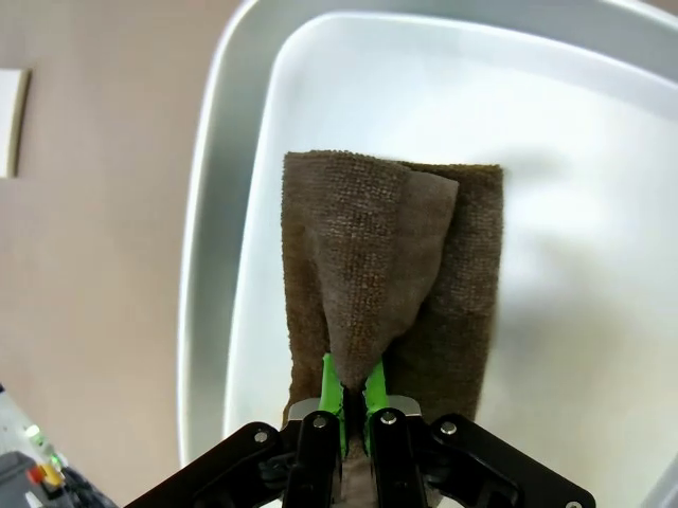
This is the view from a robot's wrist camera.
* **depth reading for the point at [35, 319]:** 29.9 cm
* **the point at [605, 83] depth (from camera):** 11.6 cm
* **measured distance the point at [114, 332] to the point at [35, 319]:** 15.3 cm
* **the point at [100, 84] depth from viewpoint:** 21.5 cm
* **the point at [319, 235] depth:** 11.7 cm
